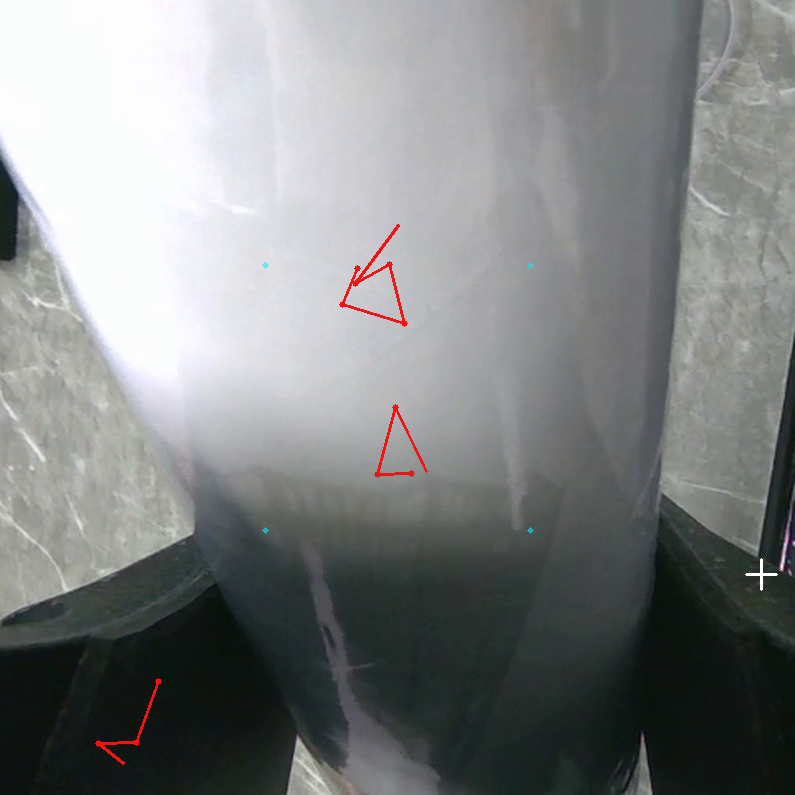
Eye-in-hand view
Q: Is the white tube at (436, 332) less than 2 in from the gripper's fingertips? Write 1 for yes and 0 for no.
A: 0
